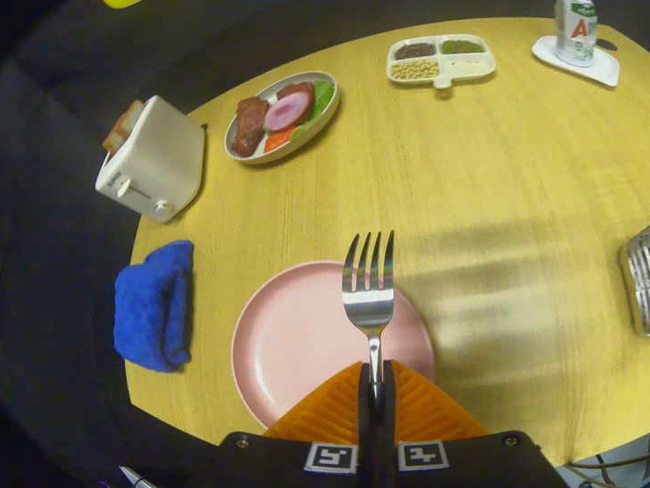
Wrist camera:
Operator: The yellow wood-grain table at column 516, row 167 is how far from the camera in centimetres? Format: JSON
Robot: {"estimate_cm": 23.9}
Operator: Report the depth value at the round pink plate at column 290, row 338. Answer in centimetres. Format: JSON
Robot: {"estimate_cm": 27.2}
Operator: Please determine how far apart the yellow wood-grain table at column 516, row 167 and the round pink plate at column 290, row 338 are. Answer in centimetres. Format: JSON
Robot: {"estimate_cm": 30.2}
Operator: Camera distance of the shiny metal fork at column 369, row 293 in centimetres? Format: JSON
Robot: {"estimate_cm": 13.9}
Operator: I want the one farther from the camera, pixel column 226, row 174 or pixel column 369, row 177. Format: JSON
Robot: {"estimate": "pixel column 226, row 174"}
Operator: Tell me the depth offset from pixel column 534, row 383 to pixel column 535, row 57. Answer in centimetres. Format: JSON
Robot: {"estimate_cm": 10.9}
